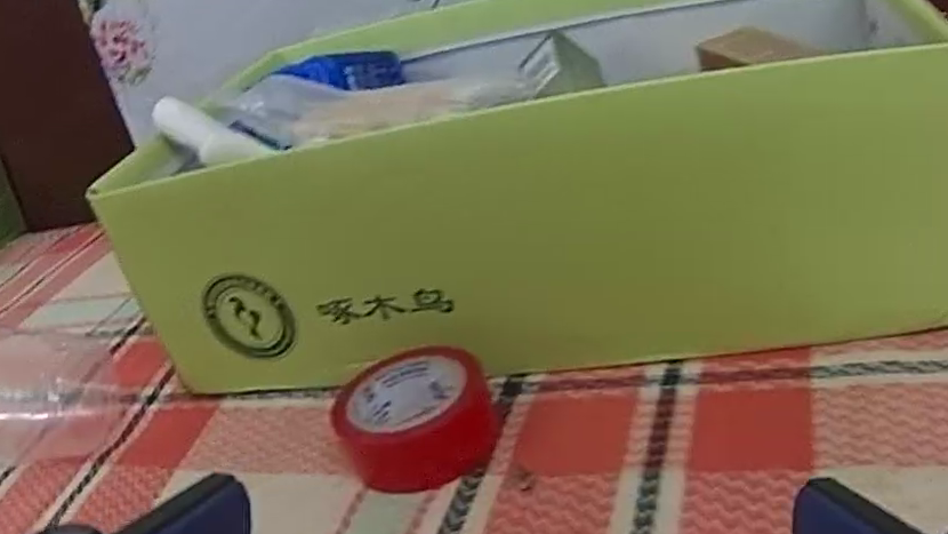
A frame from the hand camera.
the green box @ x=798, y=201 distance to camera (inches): 8
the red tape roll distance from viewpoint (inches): 9
